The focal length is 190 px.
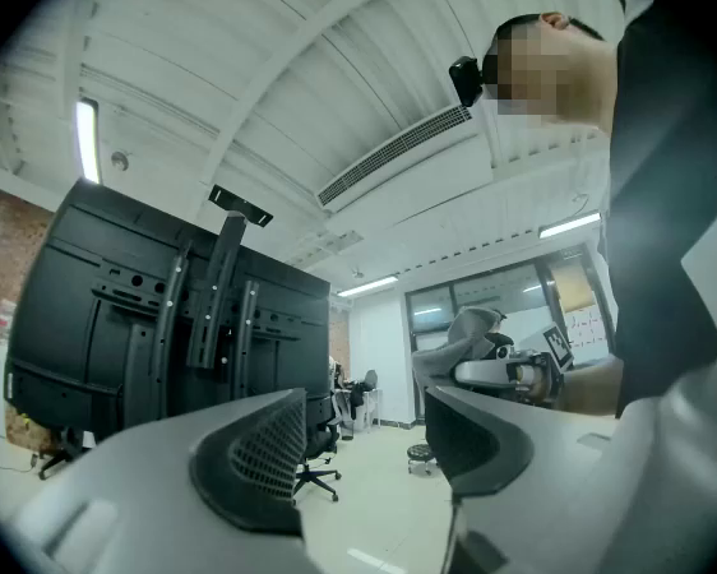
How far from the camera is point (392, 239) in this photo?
273.0 centimetres

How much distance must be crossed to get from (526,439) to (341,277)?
356.2 cm

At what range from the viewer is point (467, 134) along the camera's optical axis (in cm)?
104.8

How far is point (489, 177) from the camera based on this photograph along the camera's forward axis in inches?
52.47

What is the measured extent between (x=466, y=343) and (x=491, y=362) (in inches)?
1.82

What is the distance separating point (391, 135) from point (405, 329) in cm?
326.2

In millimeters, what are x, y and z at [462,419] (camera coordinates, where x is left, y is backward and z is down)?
(-38, -56, 49)

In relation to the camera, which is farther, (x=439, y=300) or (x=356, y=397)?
(x=439, y=300)

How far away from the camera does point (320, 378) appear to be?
32.61 inches

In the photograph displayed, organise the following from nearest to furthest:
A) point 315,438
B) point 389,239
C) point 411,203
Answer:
point 315,438, point 411,203, point 389,239

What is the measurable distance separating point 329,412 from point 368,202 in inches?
64.33

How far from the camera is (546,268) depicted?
8.269 ft

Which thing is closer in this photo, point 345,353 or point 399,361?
point 399,361

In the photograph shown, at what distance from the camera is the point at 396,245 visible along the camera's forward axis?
9.514 feet

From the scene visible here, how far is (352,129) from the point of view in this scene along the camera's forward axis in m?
1.311

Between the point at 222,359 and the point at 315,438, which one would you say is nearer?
the point at 222,359

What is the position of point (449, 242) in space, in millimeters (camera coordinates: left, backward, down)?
(-1445, -2859, -714)

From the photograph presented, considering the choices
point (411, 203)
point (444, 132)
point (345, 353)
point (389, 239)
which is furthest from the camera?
point (345, 353)

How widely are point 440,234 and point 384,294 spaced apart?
1953 mm

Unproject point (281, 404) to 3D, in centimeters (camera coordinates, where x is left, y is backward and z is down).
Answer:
(3.2, -6.7, 4.7)

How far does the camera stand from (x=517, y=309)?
2.736m

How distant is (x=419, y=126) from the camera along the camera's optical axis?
1084mm

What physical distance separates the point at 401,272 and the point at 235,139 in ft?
11.028
